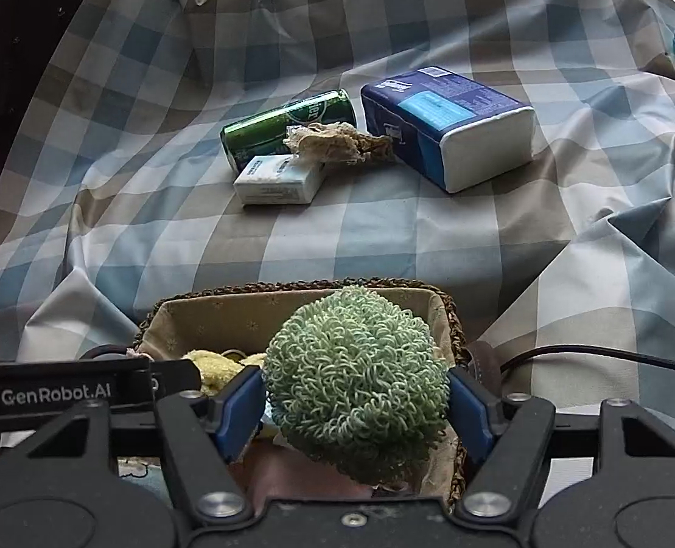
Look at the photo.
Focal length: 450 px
closer to viewer the surface at <612, 292> vs the surface at <229, 329>:
surface at <612, 292>
closer to viewer the surface at <143, 98> vs the surface at <132, 250>:
surface at <132, 250>
closer to viewer the surface at <474, 353> vs the surface at <32, 199>:
surface at <474, 353>
